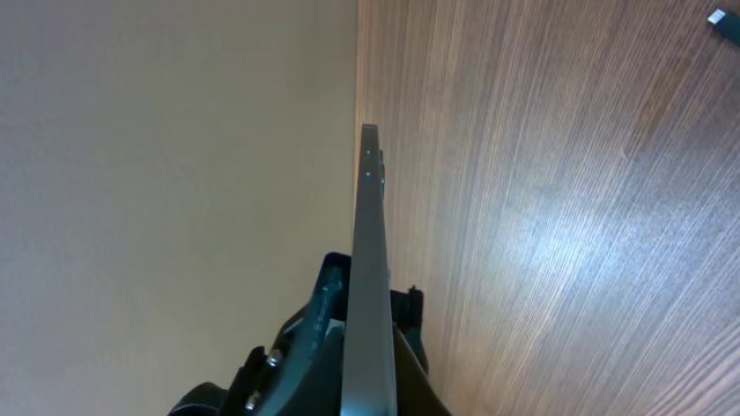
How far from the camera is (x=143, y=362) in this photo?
557 mm

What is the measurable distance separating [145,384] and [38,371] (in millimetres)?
150

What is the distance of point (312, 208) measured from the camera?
65.0cm

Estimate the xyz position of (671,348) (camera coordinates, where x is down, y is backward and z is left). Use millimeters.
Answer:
(140, -368, -302)

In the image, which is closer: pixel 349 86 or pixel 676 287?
pixel 676 287

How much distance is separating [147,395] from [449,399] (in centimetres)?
52.3

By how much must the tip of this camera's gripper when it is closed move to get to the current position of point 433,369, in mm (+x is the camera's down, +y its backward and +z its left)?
(276, -620, -128)

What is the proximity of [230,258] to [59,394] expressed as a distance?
0.899ft

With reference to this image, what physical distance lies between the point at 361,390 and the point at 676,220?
0.378 metres

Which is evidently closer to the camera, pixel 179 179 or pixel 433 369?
pixel 179 179

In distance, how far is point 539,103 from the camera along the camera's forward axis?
1.252ft

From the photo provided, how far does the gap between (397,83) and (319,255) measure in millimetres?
355

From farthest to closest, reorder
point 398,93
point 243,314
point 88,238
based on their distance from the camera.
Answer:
point 243,314 > point 398,93 > point 88,238

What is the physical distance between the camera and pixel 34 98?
0.346 m

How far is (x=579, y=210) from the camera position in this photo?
15.28 inches

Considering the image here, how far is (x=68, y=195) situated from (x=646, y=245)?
0.589 meters

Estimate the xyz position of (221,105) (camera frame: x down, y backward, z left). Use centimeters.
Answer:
(-12.6, -46.3, 18.0)

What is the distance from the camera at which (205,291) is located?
1.886ft

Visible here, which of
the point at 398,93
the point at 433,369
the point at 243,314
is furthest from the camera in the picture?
the point at 433,369

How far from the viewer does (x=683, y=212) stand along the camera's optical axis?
1.048 feet

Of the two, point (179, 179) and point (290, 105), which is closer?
point (179, 179)

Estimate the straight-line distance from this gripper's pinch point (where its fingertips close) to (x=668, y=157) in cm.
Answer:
34.6

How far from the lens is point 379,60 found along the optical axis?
530 millimetres

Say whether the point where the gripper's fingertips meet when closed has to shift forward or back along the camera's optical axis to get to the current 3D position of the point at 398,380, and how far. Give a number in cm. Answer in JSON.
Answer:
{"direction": "back", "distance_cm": 2.8}

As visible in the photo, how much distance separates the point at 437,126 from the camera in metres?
0.493

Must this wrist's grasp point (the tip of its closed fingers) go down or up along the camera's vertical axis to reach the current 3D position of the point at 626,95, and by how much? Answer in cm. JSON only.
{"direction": "up", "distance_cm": 13.2}

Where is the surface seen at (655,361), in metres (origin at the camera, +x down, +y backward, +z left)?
(0.160, -0.384, -0.299)
